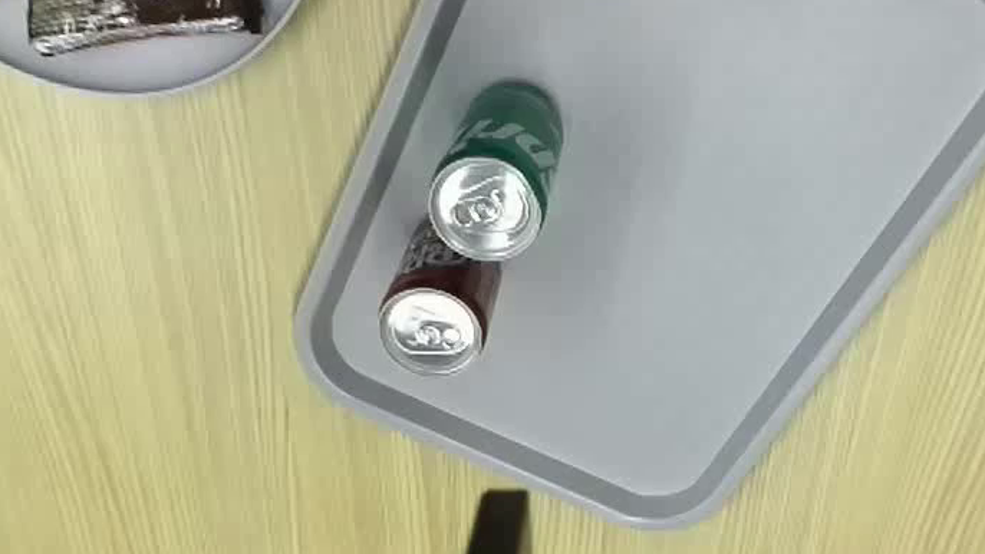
I want to know how far the grey tray at pixel 789,86 is from the camera.
Answer:
The camera is 56.5 centimeters from the grey tray at pixel 789,86.
Planning a pinch grasp: is the Sprite can at pixel 488,191 narrower than the 7.3 centimeters finger gap? Reply YES or NO.
Answer:
YES.
